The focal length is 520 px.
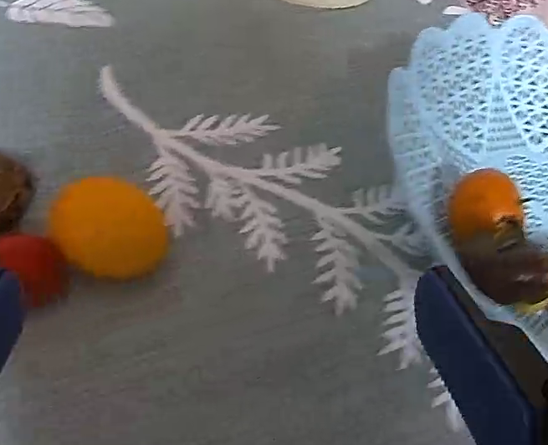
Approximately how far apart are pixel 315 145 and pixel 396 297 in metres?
0.088

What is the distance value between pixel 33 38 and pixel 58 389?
0.673 feet

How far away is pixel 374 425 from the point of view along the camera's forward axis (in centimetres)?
17.7

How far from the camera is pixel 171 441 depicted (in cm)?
16.1

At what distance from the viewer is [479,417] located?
0.087 m

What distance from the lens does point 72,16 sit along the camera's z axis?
28.3 centimetres

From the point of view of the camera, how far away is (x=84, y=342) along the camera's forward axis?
17.6cm

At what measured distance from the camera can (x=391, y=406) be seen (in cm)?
18.2

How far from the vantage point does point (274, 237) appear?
0.218 metres

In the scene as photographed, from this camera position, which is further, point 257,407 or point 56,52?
point 56,52

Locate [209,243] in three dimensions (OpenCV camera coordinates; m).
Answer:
(-0.026, 0.009, 0.211)

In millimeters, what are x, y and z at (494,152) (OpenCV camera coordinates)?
(125, -35, 271)

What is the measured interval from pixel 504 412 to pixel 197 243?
152mm

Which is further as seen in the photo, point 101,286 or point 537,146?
point 537,146

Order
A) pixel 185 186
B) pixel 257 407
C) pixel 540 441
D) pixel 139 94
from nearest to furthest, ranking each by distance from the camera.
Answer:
1. pixel 540 441
2. pixel 257 407
3. pixel 185 186
4. pixel 139 94

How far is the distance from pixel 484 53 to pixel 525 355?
0.227 meters

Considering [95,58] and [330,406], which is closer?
[330,406]

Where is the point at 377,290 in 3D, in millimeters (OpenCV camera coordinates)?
(43, 29, 212)

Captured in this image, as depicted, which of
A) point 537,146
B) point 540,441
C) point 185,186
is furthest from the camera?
point 537,146

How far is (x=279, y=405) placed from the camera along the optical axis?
0.176 m

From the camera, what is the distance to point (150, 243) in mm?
184

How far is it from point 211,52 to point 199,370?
186 mm
